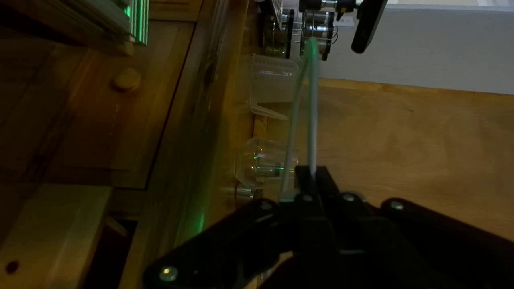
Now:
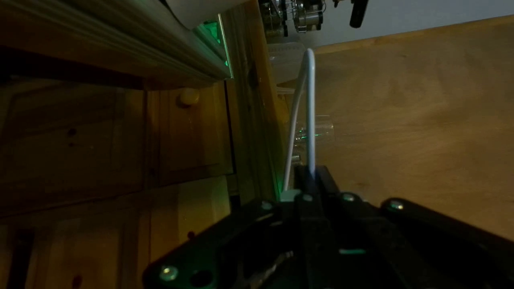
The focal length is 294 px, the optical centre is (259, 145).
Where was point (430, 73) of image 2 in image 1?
[436, 136]
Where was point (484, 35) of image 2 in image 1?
[505, 111]
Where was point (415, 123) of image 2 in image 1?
[408, 188]
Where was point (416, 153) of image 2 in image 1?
hidden
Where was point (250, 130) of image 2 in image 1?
[184, 137]
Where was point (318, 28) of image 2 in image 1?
[323, 58]
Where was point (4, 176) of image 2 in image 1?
out of view
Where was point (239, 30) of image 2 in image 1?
[217, 19]
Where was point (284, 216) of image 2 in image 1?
on the gripper
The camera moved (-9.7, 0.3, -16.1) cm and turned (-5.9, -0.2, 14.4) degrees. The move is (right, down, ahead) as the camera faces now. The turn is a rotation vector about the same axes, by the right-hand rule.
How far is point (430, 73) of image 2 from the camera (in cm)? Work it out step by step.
Same point in image 1: (436, 136)
Lens distortion: small
Corrected for the turn = (436, 136) rotated by (5.9, 0.2, -14.4) degrees = (429, 61)
Disparity in y = 61 - 73 = -12 px
Pixels from centre = 61 - 145 = -84 px
Depth = (focal length * move down - pixels from centre * move ahead) / disparity = (294 * 0.3 - (-84) * (-16.1)) / (-12) = (88.2 - 1352.4) / (-12) = -1264.2 / (-12) = 105.4 cm
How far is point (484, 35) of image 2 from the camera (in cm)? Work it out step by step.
Same point in image 1: (505, 111)
Lens distortion: small
Corrected for the turn = (505, 111) rotated by (5.9, 0.2, -14.4) degrees = (493, 17)
Disparity in y = 17 - 35 = -18 px
Pixels from centre = 17 - 145 = -128 px
Depth = (focal length * move down - pixels from centre * move ahead) / disparity = (294 * 0.3 - (-128) * (-16.1)) / (-18) = (88.2 - 2060.8) / (-18) = -1972.6 / (-18) = 109.6 cm
